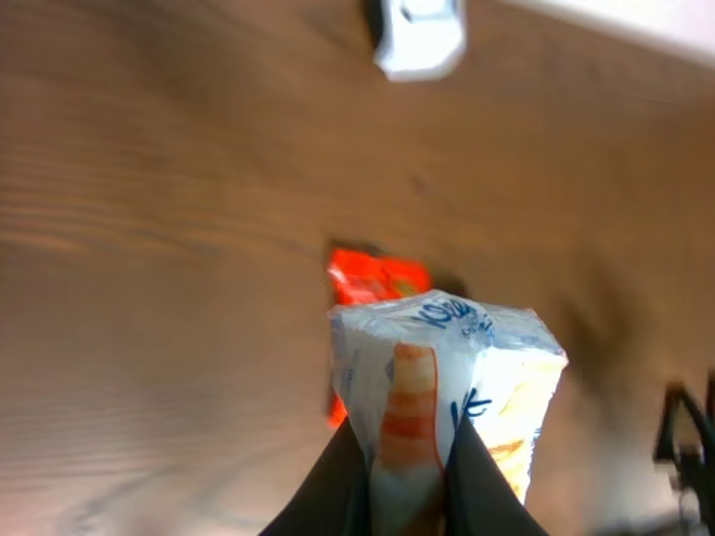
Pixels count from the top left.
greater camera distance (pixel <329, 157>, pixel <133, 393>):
Pixel <329, 157>.
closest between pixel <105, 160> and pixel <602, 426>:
Pixel <105, 160>.
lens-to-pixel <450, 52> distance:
0.533 m.
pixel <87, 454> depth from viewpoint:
0.395 m.
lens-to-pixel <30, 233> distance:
0.399 m.
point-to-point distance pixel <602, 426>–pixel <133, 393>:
0.548 m.
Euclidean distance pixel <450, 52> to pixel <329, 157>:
0.185 m.
